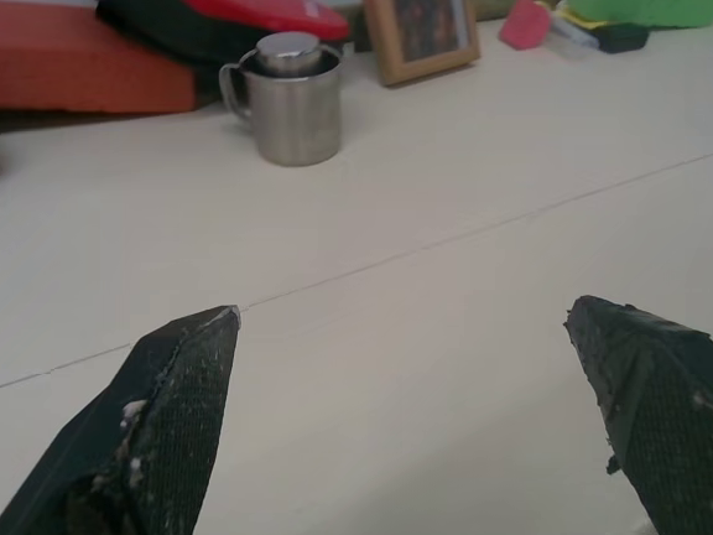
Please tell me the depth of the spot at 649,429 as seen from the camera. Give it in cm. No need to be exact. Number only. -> 7
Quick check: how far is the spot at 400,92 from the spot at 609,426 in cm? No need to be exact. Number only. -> 46
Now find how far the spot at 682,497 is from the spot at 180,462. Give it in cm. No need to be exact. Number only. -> 7
